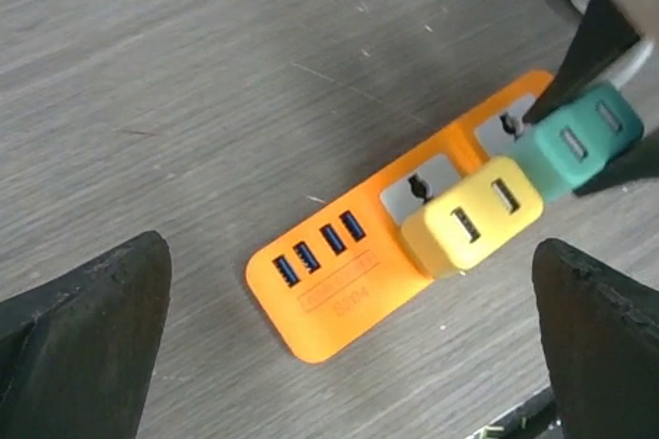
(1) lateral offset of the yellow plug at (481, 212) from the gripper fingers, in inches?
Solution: Just about 1.7 in to the right.
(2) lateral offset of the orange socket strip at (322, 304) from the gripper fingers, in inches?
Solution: Just about 0.5 in to the left.
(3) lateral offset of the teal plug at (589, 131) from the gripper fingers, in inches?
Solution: Just about 3.3 in to the right.
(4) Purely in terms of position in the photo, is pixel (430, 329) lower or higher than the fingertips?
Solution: Pixel (430, 329) is lower in the photo.
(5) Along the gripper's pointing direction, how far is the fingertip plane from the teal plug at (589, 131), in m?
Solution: Something like 0.072 m.
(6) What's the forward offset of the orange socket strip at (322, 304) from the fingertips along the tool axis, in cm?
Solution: About 3.6 cm, forward only.
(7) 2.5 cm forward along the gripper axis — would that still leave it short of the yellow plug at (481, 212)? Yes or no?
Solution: yes
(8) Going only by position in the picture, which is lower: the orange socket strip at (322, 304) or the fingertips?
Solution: The orange socket strip at (322, 304) is lower in the picture.
